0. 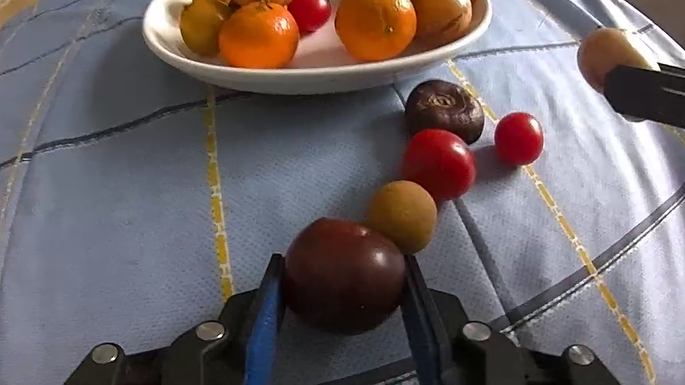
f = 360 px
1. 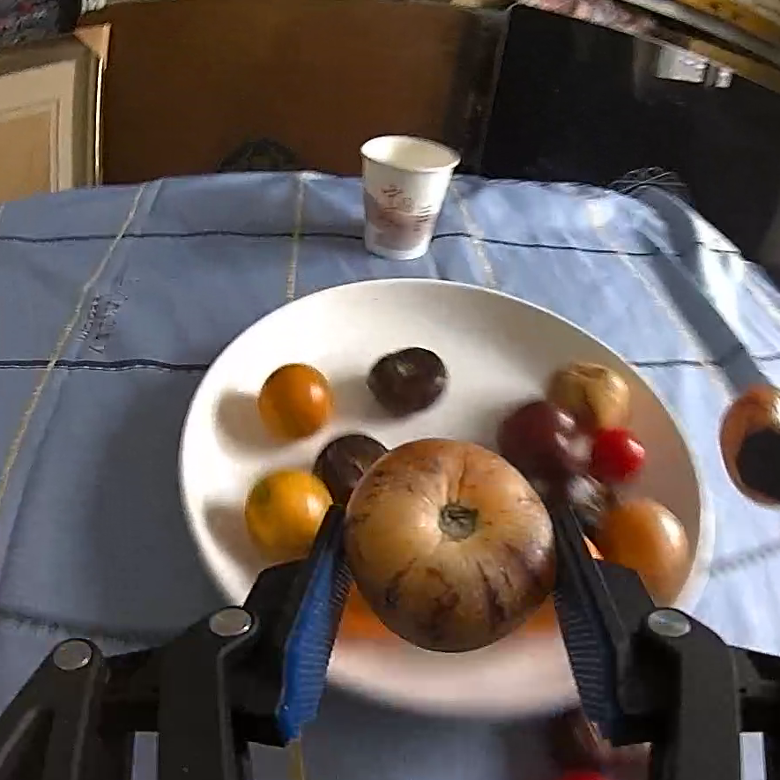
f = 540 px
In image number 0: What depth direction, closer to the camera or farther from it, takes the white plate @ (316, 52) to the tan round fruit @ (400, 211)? closer
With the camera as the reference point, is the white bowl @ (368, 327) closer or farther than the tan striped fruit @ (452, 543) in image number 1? farther
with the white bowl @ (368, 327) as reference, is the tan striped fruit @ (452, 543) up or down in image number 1 down
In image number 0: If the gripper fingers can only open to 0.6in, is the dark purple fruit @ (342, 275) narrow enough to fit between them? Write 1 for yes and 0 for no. 0
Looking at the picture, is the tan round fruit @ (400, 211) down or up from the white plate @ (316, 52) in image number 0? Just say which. down
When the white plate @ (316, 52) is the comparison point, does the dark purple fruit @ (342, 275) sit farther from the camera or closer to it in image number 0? closer
